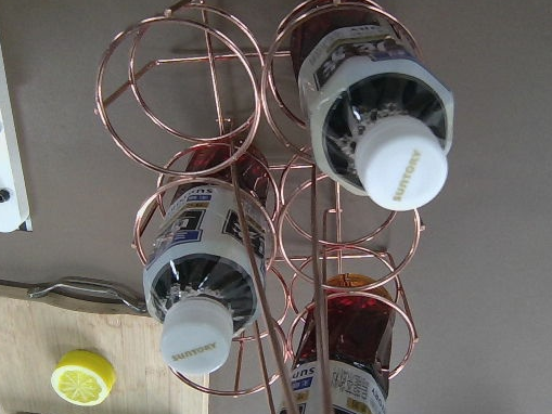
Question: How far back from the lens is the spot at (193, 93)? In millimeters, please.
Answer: 388

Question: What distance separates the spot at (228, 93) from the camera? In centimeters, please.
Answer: 38.5

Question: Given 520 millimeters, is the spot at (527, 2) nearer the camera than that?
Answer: Yes

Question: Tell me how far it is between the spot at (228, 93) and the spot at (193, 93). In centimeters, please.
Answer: 2.7

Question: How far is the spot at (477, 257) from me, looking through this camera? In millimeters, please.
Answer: 427

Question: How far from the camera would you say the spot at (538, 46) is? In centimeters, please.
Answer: 34.2

